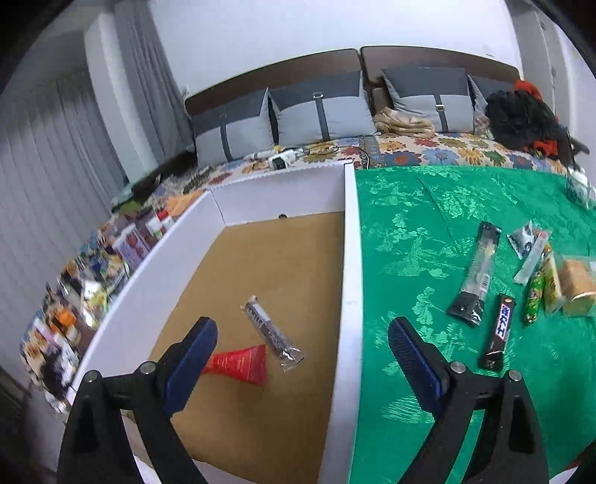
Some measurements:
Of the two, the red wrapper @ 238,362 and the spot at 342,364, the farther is the red wrapper @ 238,362.
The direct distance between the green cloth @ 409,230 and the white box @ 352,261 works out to 213 mm.
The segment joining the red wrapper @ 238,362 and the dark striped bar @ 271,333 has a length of 58 mm.
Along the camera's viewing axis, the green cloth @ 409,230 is 351 mm out.
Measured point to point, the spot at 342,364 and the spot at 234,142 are 1395 mm apart.
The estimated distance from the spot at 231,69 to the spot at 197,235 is 1473 mm.
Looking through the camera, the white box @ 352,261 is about 194 mm away.
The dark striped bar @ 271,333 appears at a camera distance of 269 mm.
